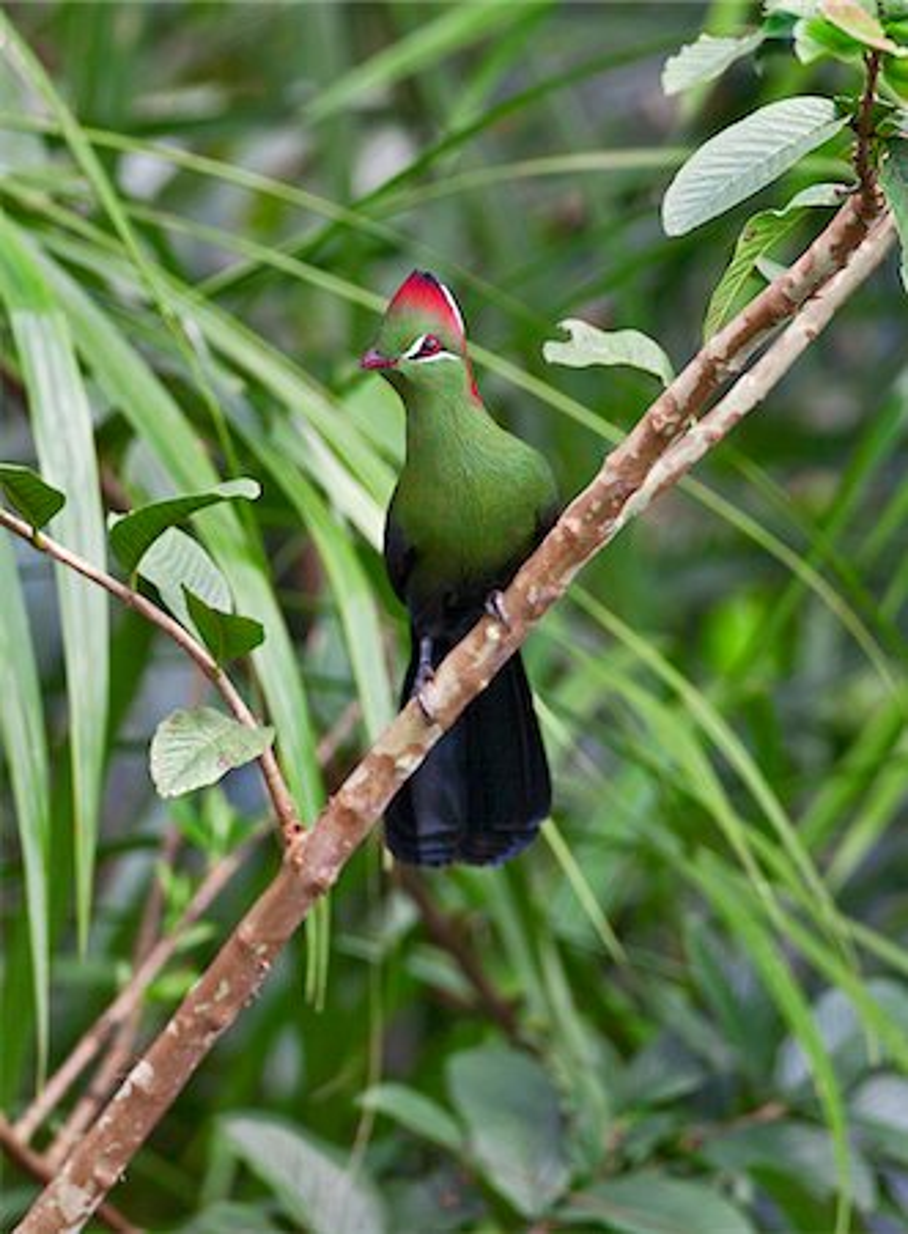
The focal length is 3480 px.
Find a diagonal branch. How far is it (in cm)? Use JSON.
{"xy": [456, 689], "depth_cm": 187.1}
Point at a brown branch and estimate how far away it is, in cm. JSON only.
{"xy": [127, 1024], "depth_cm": 264.6}
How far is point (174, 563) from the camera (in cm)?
192.9
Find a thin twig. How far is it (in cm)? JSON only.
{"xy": [130, 994], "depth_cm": 250.6}
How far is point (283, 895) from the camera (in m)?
1.903
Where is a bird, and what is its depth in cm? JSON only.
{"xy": [459, 582], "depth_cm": 207.5}
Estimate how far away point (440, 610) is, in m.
2.123
